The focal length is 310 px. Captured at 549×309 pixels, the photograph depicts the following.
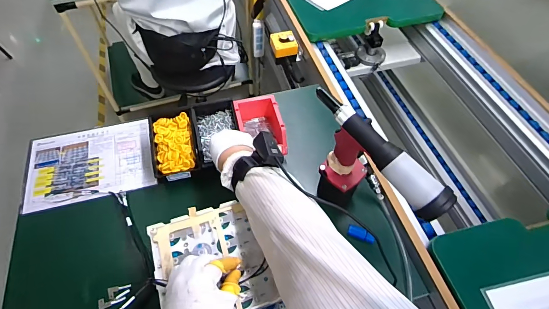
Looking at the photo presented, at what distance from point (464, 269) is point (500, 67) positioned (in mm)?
690

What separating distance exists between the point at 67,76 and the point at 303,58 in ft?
5.834

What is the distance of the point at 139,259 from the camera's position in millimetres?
622

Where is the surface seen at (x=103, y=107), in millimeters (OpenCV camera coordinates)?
(-1044, -286, 1849)

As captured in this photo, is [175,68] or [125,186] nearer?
[125,186]

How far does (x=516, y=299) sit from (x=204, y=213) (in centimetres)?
57.4

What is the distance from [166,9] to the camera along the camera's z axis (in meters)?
0.954

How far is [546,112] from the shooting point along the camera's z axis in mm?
858

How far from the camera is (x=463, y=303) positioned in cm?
57.3

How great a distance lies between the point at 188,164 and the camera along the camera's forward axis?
0.708 metres

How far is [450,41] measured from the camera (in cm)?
104.4

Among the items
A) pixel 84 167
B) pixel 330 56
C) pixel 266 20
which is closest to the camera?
pixel 84 167

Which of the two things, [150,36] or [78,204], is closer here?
[78,204]

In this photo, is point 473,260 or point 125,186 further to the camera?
point 125,186

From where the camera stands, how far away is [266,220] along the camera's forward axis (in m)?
0.426

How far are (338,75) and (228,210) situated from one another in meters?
0.599

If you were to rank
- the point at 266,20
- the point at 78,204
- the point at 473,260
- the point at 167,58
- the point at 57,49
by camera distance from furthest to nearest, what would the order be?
1. the point at 57,49
2. the point at 266,20
3. the point at 167,58
4. the point at 78,204
5. the point at 473,260

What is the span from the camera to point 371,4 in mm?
1303

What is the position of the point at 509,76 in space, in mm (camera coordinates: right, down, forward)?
(686, -227, 946)

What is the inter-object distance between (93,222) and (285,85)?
0.957 metres

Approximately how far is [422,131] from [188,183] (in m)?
0.993

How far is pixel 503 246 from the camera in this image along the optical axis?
0.609m

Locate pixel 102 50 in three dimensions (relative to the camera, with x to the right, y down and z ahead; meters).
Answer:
(-1.174, -0.704, 2.075)
